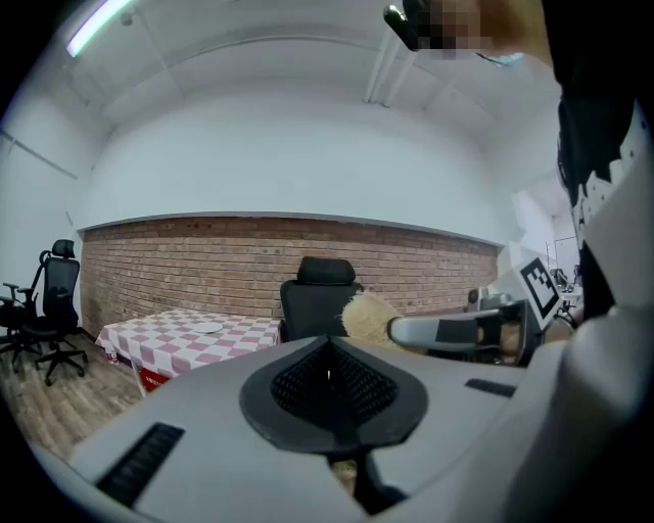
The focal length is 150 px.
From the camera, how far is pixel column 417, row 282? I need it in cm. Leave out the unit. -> 114.8
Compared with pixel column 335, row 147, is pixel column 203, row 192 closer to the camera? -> Yes
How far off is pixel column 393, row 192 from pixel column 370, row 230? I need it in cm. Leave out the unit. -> 33.5
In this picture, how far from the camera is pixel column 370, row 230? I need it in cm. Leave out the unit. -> 112.8
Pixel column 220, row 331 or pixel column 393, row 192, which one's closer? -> pixel column 220, row 331
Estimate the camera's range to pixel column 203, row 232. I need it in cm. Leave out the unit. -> 95.0
